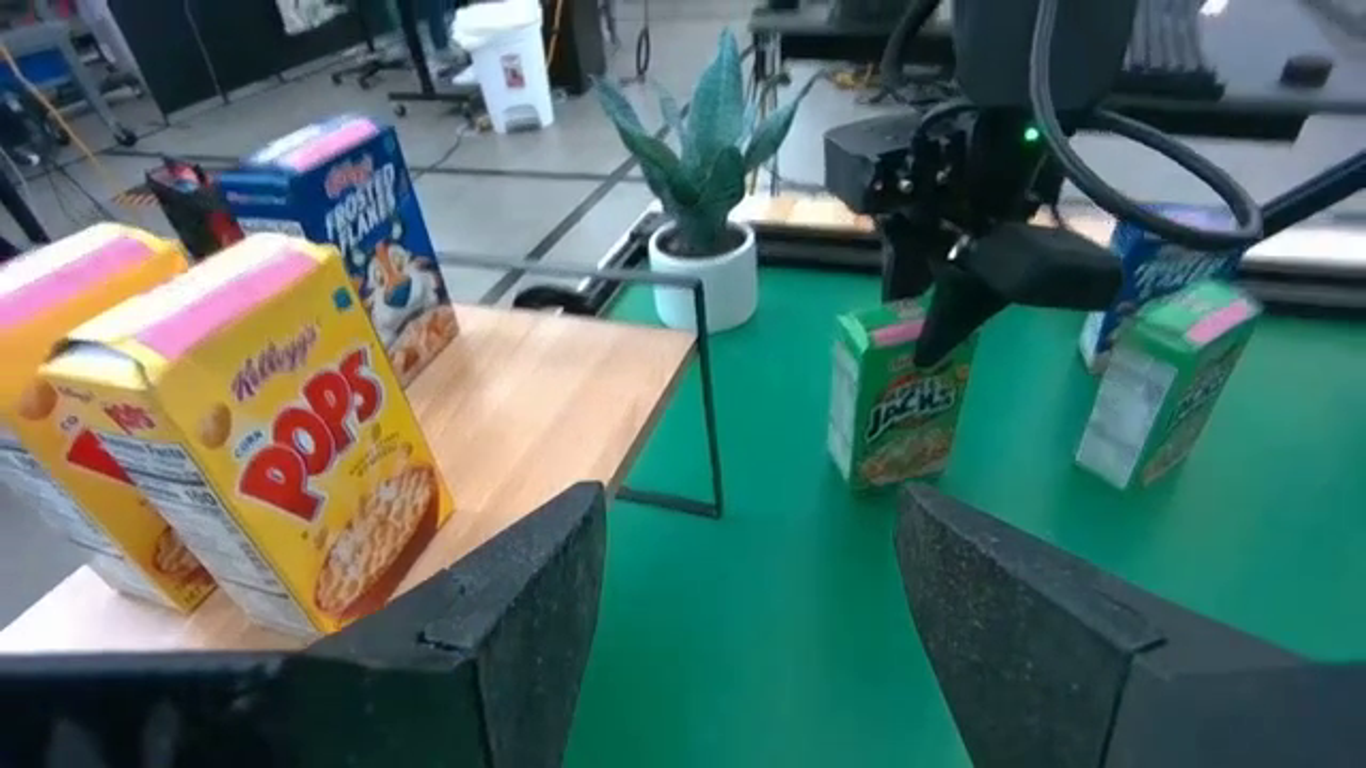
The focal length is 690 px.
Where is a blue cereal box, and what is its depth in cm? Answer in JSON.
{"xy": [321, 188], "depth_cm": 29.8}
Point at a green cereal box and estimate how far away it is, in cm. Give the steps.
Pixel: (1179, 350)
Opposite edges: (1111, 483), (1212, 283)
Size in pixels = sqrt((1212 - 1111)**2 + (483 - 283)**2) = 224 px
True size ~ 13.6 cm
Distance = focal length * true size / size in pixels = 690 * 13.6 / 224 = 41.9 cm
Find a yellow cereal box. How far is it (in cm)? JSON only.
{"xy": [229, 374], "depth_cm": 19.3}
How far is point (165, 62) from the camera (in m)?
4.501
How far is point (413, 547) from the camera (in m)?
0.271
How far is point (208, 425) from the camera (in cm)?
18.8
